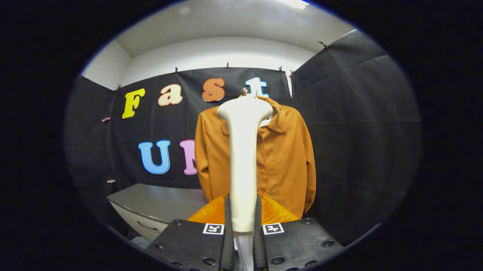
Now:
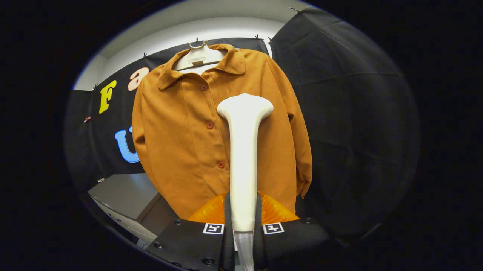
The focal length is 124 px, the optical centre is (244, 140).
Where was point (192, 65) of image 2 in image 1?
hidden
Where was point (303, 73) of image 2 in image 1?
[317, 114]
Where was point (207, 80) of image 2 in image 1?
[262, 136]
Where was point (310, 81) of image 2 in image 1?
[322, 123]
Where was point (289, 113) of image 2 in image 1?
[306, 160]
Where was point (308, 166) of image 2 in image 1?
[313, 191]
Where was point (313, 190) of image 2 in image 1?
[313, 210]
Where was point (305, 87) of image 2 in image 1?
[317, 127]
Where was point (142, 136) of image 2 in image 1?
[205, 166]
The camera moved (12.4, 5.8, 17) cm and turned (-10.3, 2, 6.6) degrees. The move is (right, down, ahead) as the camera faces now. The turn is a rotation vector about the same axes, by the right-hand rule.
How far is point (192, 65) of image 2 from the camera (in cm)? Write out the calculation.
Match in image 1: hidden, so can't triangulate
Depth by eye ≈ 24.4 cm
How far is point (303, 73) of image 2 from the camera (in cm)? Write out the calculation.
Match in image 1: (317, 114)
Lens distortion: too large to triangulate
Depth by eye ≈ 61.2 cm
